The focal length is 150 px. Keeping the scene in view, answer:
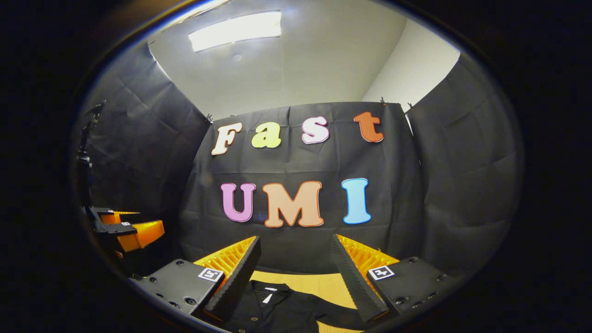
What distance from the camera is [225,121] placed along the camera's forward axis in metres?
1.25

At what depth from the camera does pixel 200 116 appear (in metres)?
1.09

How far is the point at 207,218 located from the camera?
3.177 feet

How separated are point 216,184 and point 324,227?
0.83 metres

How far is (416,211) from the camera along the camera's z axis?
687 millimetres

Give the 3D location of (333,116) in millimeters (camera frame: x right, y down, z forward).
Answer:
(298, -545, 1005)

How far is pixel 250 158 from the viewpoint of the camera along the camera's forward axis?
3.428 feet

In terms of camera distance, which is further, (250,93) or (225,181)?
(250,93)

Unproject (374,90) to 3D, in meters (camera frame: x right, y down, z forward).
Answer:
(1.286, -1.619, 1.729)

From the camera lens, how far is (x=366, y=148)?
2.888 feet

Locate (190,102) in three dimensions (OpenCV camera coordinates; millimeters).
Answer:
(-882, -767, 920)

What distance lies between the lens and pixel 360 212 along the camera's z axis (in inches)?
31.04

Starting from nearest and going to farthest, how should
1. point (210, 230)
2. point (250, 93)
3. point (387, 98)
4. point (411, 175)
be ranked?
point (411, 175) < point (210, 230) < point (387, 98) < point (250, 93)

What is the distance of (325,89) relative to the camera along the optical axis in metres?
2.13

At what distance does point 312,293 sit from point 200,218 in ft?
3.16

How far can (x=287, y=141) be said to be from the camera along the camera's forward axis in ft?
3.39

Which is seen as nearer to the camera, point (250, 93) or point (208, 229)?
point (208, 229)

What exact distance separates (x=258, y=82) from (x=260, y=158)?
74.73 inches

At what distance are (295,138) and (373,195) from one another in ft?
2.18

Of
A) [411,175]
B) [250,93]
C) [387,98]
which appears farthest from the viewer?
[250,93]

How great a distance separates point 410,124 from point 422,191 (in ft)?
2.01

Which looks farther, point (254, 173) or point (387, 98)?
point (387, 98)

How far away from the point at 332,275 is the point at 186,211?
121.1 centimetres
